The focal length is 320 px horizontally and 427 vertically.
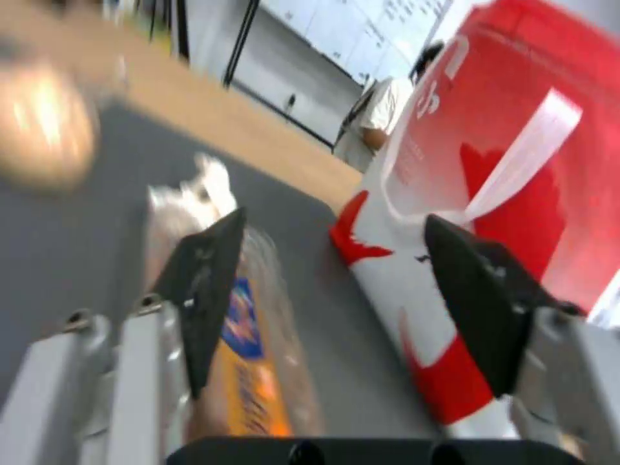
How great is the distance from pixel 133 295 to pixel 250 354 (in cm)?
9.2

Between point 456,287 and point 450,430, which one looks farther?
point 450,430

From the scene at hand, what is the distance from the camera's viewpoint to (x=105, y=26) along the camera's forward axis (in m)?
0.53

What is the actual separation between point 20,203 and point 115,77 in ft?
0.89

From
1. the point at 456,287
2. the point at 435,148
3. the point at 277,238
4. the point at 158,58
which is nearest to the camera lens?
the point at 456,287

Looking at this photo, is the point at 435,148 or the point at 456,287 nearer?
the point at 456,287

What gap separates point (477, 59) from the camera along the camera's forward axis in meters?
0.26

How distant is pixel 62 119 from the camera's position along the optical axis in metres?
0.23

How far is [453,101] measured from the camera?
0.909ft

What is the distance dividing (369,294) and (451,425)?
0.448ft

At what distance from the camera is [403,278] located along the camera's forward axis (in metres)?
0.33

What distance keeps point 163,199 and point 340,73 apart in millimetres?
3082

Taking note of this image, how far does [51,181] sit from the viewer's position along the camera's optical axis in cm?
22.4

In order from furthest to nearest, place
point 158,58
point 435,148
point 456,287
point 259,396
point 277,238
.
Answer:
point 158,58 → point 277,238 → point 435,148 → point 259,396 → point 456,287

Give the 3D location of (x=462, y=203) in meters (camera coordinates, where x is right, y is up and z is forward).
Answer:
(0.131, 0.020, 0.268)

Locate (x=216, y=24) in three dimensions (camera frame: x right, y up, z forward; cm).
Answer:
(-75.7, 127.7, 252.7)

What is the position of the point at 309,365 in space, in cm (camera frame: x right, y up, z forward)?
(0.0, -8.6, 27.4)

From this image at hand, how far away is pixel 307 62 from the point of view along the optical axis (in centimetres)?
293.6

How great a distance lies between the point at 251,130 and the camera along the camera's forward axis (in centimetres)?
58.1

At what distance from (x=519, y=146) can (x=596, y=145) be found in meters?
0.06

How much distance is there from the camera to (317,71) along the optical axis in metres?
3.01

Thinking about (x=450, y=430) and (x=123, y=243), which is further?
(x=450, y=430)

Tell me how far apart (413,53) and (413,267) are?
126.90 inches
